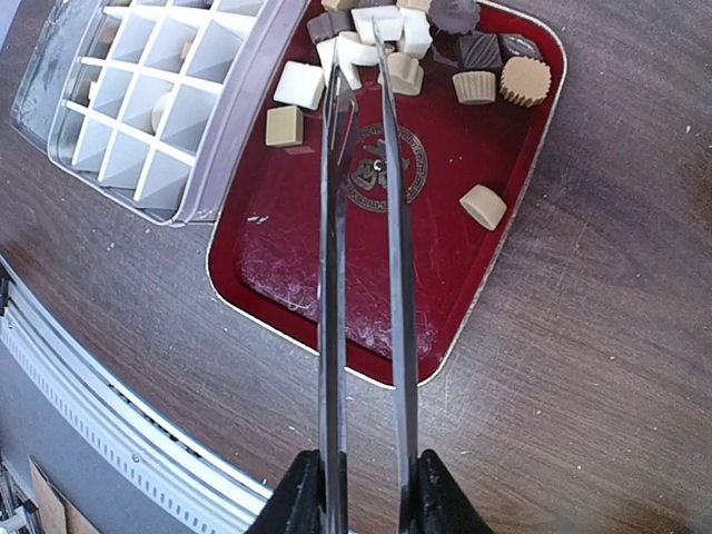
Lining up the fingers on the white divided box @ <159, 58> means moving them 5.7 inches to the left and 5.3 inches up.
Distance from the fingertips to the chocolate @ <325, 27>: 9.0 inches.
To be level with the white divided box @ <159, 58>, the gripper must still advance 7.5 inches.
